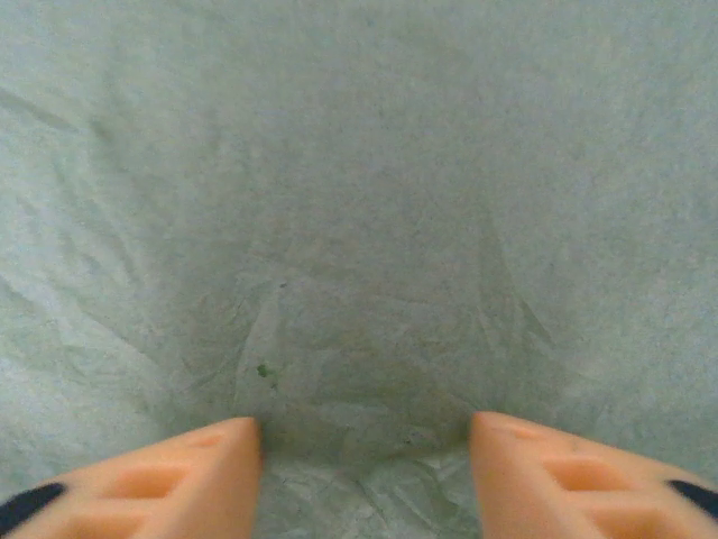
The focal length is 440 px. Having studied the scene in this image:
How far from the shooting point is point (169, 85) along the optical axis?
0.275 feet

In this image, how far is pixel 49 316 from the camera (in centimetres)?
8.8

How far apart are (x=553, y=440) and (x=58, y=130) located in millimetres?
109

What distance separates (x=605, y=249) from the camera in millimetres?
86

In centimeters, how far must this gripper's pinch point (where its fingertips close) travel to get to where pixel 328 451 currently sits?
0.9

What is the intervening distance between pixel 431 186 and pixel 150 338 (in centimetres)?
6.3

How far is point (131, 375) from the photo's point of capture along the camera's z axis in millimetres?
88

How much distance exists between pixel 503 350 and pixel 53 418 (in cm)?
9.2

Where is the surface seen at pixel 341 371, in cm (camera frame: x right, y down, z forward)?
(-0.4, 2.0, 8.6)

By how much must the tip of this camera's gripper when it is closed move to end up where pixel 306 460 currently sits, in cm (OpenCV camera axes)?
(-1.2, 0.3, -0.5)

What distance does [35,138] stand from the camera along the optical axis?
0.280 feet

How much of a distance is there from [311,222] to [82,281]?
4.8cm

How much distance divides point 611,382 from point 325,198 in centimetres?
6.7

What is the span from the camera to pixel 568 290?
86mm

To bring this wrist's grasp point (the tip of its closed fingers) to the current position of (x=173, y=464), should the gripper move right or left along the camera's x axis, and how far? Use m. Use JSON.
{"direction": "left", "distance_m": 0.032}

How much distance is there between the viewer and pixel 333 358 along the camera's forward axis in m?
0.09

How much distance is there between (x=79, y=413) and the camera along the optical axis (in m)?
0.09

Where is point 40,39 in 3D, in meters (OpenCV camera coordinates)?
(-0.062, -0.044, 0.084)

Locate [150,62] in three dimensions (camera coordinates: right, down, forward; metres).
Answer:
(-0.040, -0.040, 0.084)

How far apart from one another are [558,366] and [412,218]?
0.134ft

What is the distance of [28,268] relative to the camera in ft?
0.29
